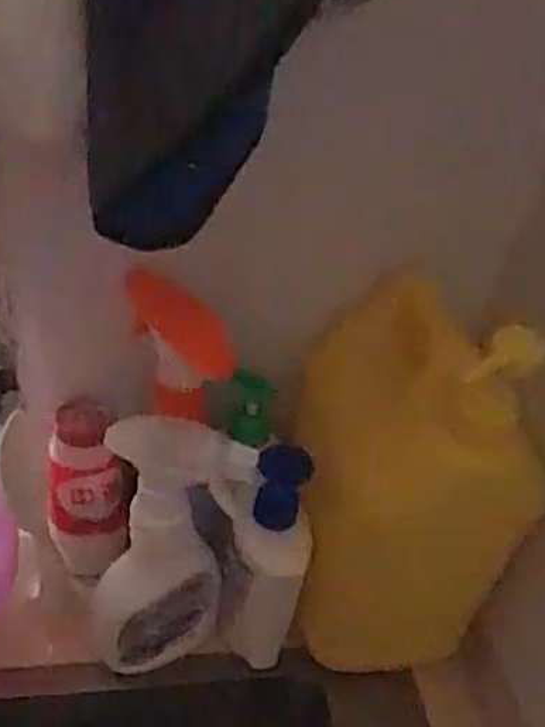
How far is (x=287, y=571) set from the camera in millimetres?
535

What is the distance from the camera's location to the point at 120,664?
605mm

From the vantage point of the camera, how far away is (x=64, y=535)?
0.640 meters

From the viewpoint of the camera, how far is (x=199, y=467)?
1.600 ft

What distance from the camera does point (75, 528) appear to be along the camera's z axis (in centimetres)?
63.6

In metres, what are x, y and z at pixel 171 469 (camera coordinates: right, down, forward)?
(-0.062, 0.067, 0.491)

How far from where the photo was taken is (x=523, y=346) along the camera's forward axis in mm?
442

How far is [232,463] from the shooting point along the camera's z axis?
1.582ft

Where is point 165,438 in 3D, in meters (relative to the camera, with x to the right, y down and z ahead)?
(-0.066, 0.048, 0.493)

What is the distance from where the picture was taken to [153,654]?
1.964ft

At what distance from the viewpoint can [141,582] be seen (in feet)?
1.788
